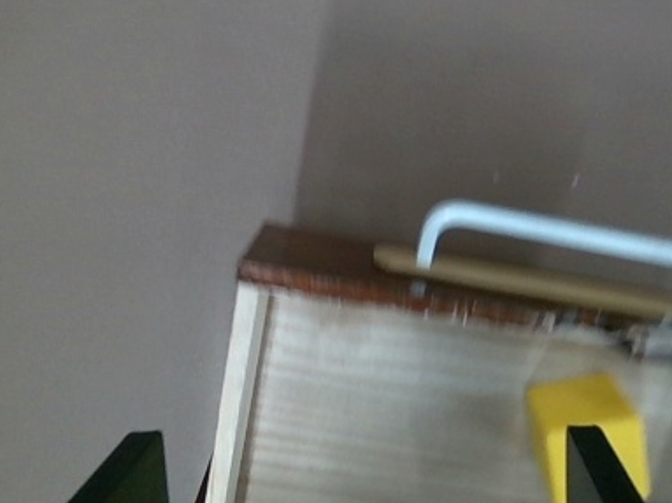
Q: What is the forward (approach-axis) distance from the jaw tips to the white handle at (x=453, y=212)? (Unit: meters) No need to be exact.
A: 0.16
Q: With depth held fixed, what translation aligns the gripper with the white handle at (x=453, y=212)? (Unit: meters) No need to be exact.
A: right: 0.03, up: 0.03
